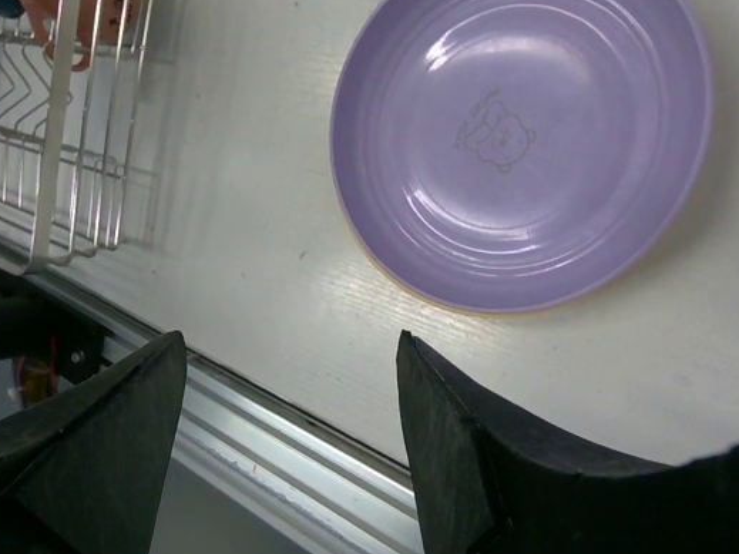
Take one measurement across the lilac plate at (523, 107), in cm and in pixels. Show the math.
Real size ≈ 19.6 cm
Opposite edges: (332, 124), (711, 124)
Apparent size = 711 - 332 = 379 px
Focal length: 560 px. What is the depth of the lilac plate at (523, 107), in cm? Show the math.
Distance = focal length · real size / apparent size = 560 · 19.6 / 379 = 29.0 cm
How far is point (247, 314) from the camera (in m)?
0.44
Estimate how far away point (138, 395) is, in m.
0.11
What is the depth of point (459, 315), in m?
0.35
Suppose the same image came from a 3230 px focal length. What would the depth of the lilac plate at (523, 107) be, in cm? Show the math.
Distance = focal length · real size / apparent size = 3230 · 19.6 / 379 = 167.0 cm
